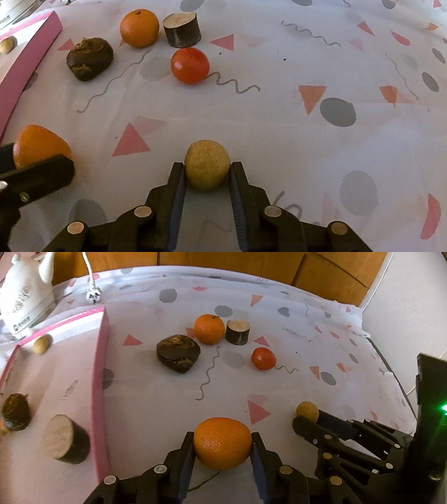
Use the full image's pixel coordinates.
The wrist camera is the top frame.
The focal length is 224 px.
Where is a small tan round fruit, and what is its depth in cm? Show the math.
Location: (206, 164)
Endpoints: (202, 139), (212, 190)
Size in pixels = √((212 - 202)² + (190 - 139)²) = 52 px
Physical size ≈ 2.7 cm
Distance from the camera = focal length · physical size / size in pixels = 224 · 2.7 / 52 = 11.6 cm
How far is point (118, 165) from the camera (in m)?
0.132
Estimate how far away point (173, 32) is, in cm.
19.3
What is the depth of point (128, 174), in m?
0.128
